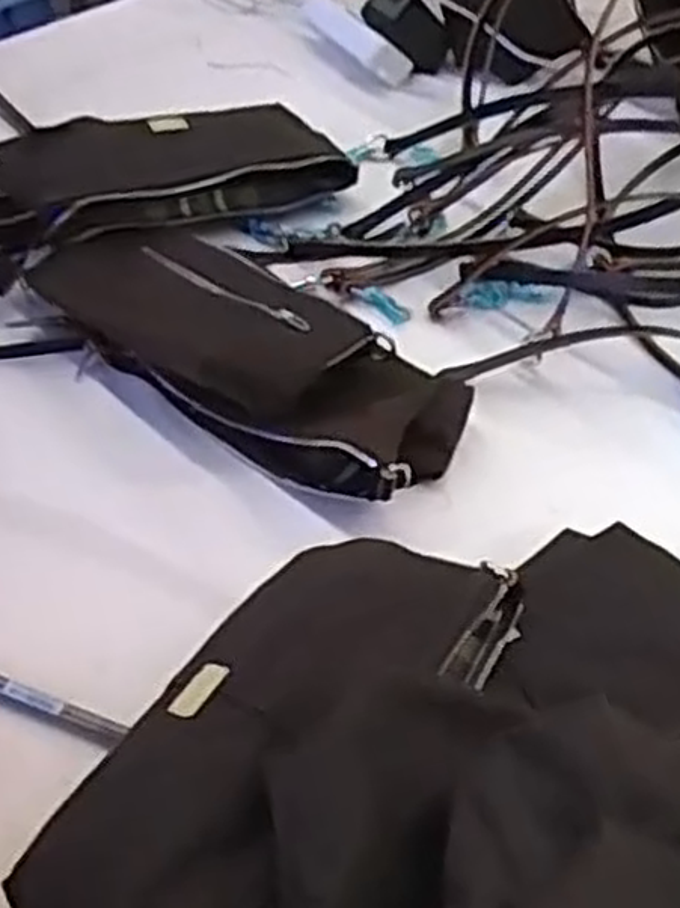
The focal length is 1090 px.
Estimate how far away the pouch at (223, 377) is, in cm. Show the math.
Edge pixels: (61, 249), (442, 476)
Actual span: about 28.2 cm
Apparent span = sqrt((442 - 61)^2 + (476 - 249)^2) = 443 px
Depth = focal length * actual span / apparent span = 1090 * 28.2 / 443 = 69.4 cm
